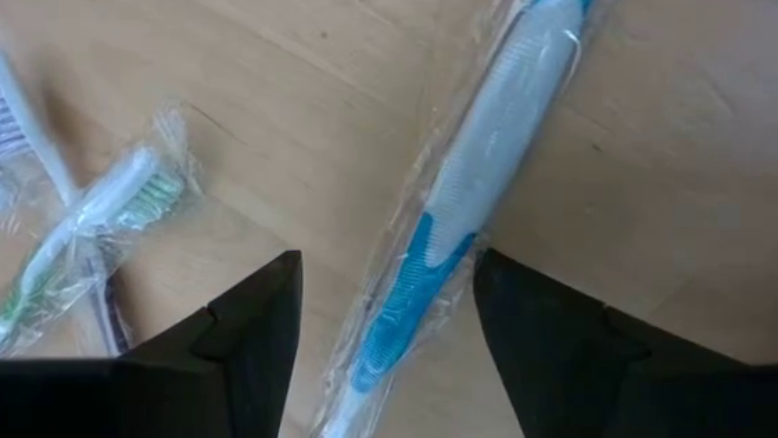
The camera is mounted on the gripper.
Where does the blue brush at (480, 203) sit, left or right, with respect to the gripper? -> The blue brush at (480, 203) lies to the gripper's right.
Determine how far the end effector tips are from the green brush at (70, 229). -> The gap from the gripper tips to the green brush at (70, 229) is around 9.9 centimetres.
